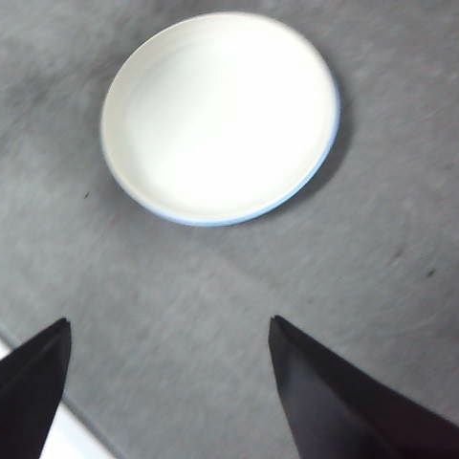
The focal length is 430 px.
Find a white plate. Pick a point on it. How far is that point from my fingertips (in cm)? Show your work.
Where the fingertips would meet: at (171, 331), depth ≈ 12.3 cm
White plate: at (221, 112), depth ≈ 40.2 cm
Forward = object depth - fingertip depth = 40.2 - 12.3 = 27.9 cm
Right of the fingertips ≈ 4.9 cm
Down from the fingertips ≈ -13.8 cm
Straight-line distance = sqrt(forward^2 + right^2 + down^2) = sqrt(27.9^2 + 4.9^2 + (-13.8)^2) = 31.5 cm
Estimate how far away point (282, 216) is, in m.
0.358
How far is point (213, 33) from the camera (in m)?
0.415
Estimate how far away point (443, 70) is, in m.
0.353
